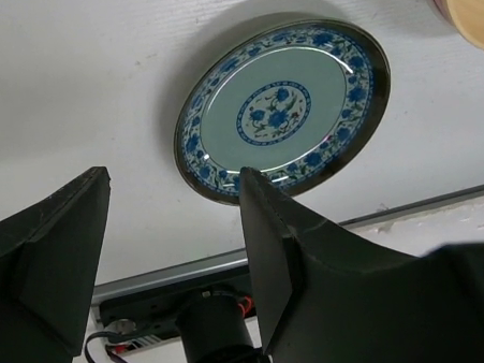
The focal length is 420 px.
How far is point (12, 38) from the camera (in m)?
0.210
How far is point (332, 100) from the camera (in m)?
0.290
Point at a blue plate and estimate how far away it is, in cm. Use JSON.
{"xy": [293, 102], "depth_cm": 28.2}
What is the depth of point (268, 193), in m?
0.112
